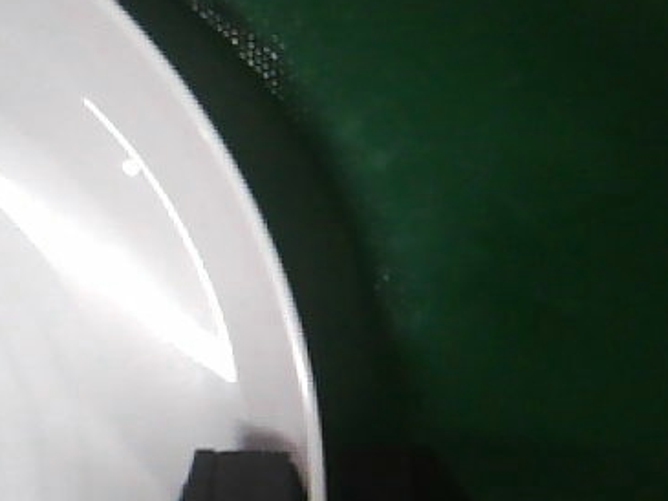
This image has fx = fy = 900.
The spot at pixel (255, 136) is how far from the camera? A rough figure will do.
12 centimeters.
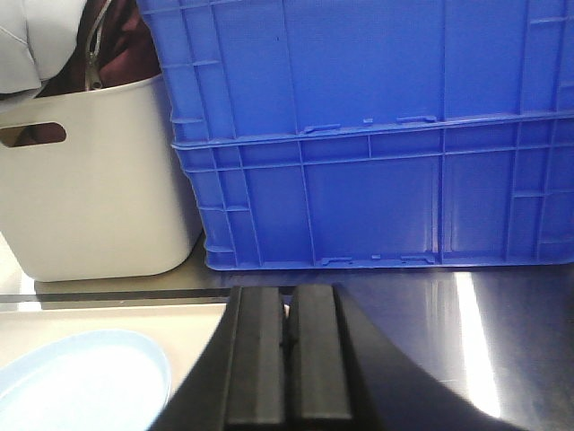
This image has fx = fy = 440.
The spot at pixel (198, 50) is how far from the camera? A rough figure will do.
43 centimeters.
